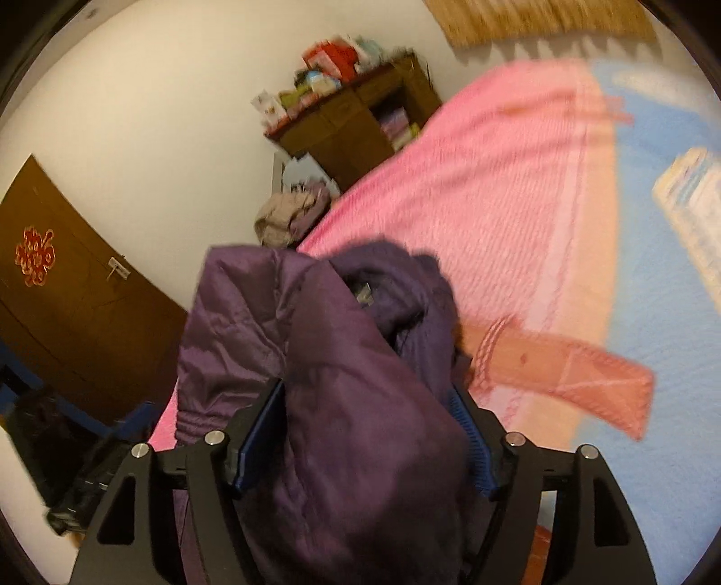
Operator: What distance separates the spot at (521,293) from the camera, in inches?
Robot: 7.6in.
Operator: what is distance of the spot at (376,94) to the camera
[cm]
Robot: Roughly 128.6cm.
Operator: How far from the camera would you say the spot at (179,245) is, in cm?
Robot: I'd estimate 128.6cm.
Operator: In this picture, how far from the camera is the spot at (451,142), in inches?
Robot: That's 15.5in.
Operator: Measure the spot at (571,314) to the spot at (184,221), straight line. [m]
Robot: About 1.680m apart.
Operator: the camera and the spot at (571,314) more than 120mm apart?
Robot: Yep.
